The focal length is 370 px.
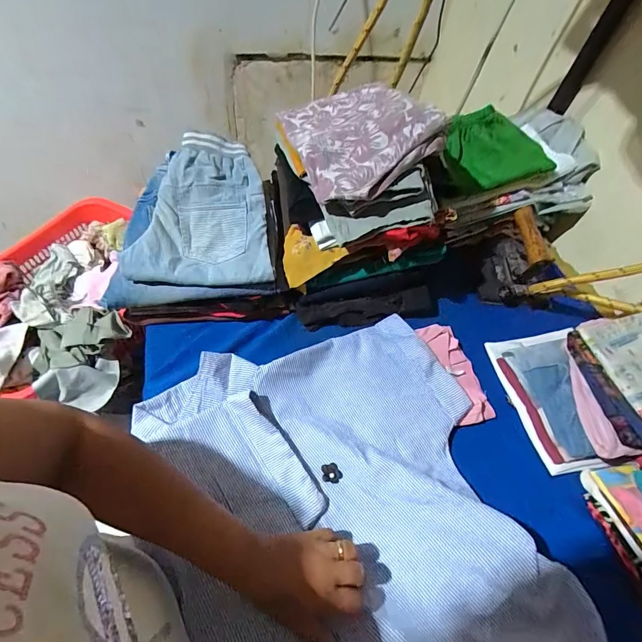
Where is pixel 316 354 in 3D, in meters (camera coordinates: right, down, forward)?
(-0.008, 0.052, 0.551)

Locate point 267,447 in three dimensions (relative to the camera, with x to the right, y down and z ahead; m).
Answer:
(-0.072, 0.168, 0.469)

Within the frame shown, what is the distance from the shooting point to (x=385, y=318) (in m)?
0.619

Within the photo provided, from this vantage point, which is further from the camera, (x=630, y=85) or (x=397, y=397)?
(x=630, y=85)

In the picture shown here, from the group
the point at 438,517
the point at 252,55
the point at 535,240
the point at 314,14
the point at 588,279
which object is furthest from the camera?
the point at 252,55

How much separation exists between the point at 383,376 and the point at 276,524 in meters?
0.252

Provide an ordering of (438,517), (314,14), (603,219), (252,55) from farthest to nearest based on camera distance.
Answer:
1. (252,55)
2. (314,14)
3. (603,219)
4. (438,517)

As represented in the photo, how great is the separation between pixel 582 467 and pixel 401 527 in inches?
10.63

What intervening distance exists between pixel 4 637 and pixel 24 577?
0.079 ft

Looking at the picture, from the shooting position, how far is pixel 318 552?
356 millimetres

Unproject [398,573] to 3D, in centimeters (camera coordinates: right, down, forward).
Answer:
(8.7, 28.7, 40.5)

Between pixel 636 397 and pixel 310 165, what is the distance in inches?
19.83

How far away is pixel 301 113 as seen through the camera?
2.044 feet

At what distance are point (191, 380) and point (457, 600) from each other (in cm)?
40.7

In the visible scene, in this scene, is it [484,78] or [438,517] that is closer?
[438,517]

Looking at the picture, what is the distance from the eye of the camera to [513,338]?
0.637m

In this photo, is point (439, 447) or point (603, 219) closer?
point (439, 447)

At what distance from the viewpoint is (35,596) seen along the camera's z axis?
161mm

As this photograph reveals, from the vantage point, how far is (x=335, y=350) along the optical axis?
1.850 ft

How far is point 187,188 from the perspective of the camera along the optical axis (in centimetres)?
57.5

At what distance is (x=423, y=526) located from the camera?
42.8 centimetres

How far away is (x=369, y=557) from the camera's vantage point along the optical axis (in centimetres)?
41.4

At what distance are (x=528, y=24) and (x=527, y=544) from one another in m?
1.018
